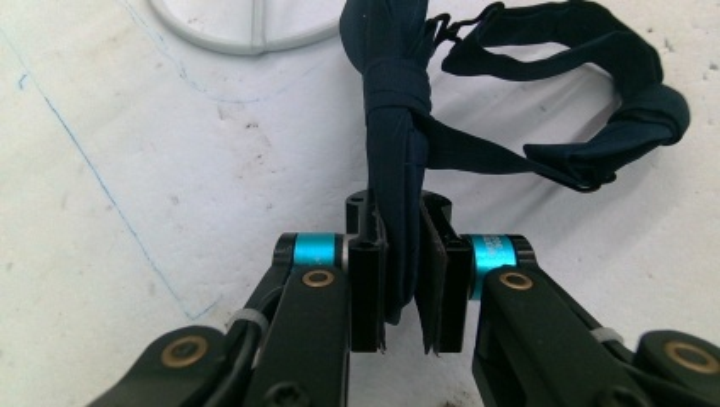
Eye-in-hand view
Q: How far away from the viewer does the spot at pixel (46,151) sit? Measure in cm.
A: That's 15.6 cm.
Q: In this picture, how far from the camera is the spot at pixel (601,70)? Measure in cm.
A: Close to 14.0 cm.
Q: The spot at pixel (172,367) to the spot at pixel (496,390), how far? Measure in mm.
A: Looks like 56 mm.
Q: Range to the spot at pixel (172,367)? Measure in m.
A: The depth is 0.053 m.
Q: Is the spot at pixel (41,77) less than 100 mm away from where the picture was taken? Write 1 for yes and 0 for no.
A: 0
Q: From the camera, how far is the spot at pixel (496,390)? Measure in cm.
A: Roughly 6.8 cm.
